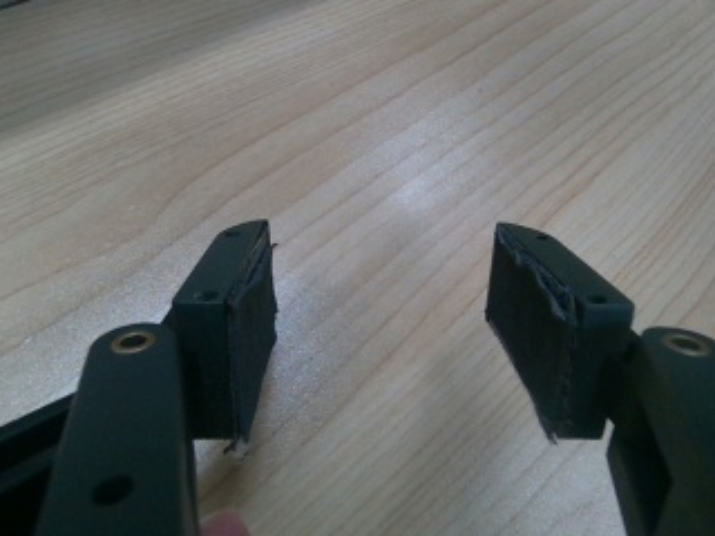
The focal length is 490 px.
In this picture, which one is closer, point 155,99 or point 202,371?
point 202,371

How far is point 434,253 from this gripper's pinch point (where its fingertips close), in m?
0.036

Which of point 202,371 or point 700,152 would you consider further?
point 700,152

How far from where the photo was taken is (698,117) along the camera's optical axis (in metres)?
0.190

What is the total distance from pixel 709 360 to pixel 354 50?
0.461 ft

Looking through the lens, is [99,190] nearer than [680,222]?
Yes

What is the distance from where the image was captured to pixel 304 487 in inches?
4.21

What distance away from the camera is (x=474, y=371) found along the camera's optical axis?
0.127m

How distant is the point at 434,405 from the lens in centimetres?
12.1

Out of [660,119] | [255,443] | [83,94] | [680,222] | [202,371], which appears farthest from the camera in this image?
[660,119]

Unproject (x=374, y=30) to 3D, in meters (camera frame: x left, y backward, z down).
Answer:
(-0.006, -0.172, -0.085)

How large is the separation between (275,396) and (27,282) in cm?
6.4

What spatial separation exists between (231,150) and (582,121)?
12.4cm

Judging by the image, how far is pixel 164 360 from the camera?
0.067 meters

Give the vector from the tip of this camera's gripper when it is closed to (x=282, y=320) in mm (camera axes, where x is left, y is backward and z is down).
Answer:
(22, -14, 18)

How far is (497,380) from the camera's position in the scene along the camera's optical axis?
127 millimetres

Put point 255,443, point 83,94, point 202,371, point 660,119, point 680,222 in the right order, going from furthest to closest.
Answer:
point 660,119, point 680,222, point 83,94, point 255,443, point 202,371

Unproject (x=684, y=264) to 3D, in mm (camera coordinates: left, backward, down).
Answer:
(-106, -157, -1)

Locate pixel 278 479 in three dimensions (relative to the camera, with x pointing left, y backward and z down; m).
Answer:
(0.018, -0.107, 0.047)

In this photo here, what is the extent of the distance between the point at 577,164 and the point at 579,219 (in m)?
0.023

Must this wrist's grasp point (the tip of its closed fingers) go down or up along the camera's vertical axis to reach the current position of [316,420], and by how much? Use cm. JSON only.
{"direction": "down", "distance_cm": 4.0}

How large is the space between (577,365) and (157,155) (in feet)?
0.382

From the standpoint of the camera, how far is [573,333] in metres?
0.075

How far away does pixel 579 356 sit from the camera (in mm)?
76

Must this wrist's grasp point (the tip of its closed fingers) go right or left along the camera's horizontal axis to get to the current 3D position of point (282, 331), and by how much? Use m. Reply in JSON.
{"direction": "left", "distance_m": 0.022}

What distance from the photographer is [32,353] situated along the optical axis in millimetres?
107
